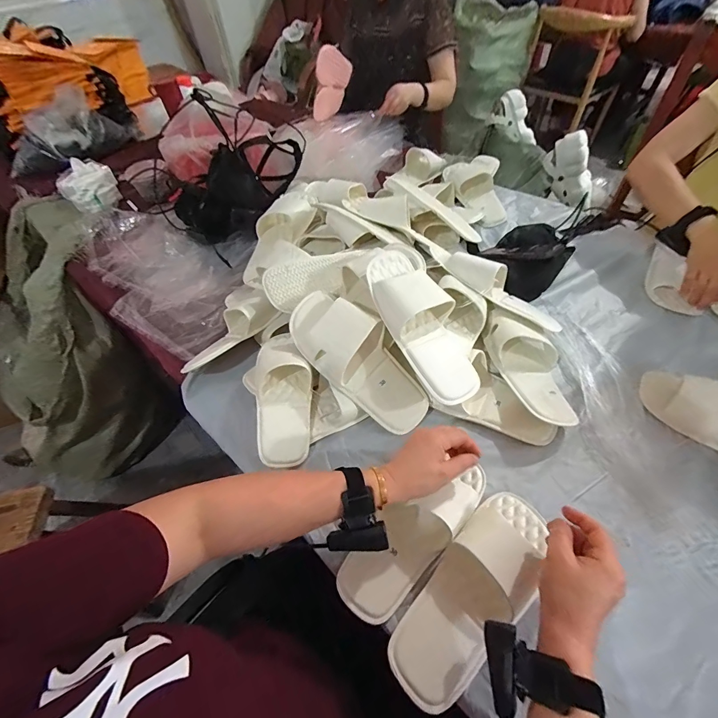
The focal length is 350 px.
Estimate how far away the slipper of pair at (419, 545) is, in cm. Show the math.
Edges: (475, 466), (357, 616)
Actual size across the line of sight ≈ 24.8 cm
Size in the image = √((475 − 357)² + (616 − 466)²) = 191 px
Depth = focal length × actual size ÷ size in the image = 350 × 24.8 ÷ 191 = 45.4 cm
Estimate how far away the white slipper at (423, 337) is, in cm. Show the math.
Edges: (382, 251), (470, 398)
Actual size across the line of sight ≈ 26.7 cm
Size in the image = √((470 − 382)² + (398 − 251)²) = 171 px
Depth = focal length × actual size ÷ size in the image = 350 × 26.7 ÷ 171 = 54.6 cm
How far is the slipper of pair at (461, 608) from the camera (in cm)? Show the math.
Edges: (538, 514), (403, 689)
Actual size across the line of sight ≈ 26.4 cm
Size in the image = √((538 − 403)² + (689 − 514)²) = 221 px
Depth = focal length × actual size ÷ size in the image = 350 × 26.4 ÷ 221 = 41.8 cm
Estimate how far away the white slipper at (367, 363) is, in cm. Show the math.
Edges: (301, 301), (424, 416)
Actual size across the line of sight ≈ 27.1 cm
Size in the image = √((424 − 301)² + (416 − 301)²) = 168 px
Depth = focal length × actual size ÷ size in the image = 350 × 27.1 ÷ 168 = 56.5 cm
